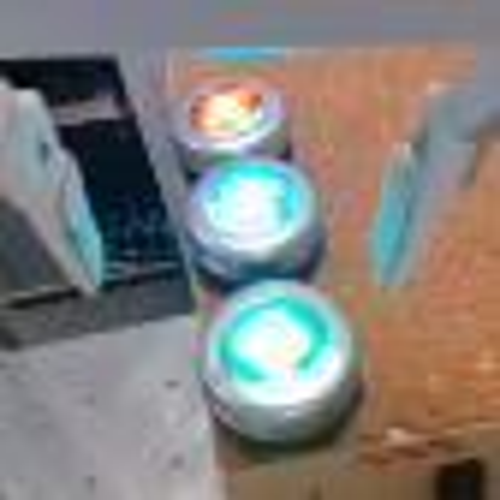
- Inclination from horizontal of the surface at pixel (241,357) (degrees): 4
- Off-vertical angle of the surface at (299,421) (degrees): 22
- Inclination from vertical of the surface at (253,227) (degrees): 75
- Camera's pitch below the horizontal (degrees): 51
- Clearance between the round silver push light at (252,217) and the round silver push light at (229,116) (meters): 0.016
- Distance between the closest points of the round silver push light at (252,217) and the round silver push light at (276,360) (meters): 0.015
